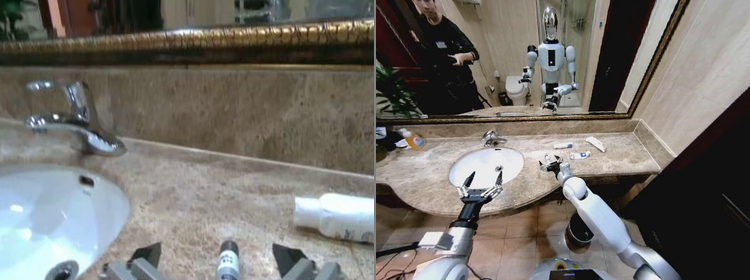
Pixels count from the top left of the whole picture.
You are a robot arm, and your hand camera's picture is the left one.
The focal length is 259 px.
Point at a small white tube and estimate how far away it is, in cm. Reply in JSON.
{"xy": [227, 260], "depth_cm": 25.5}
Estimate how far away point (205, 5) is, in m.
2.50
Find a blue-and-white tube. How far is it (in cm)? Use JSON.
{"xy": [365, 220], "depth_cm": 28.0}
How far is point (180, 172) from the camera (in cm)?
46.7
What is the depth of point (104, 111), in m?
0.64
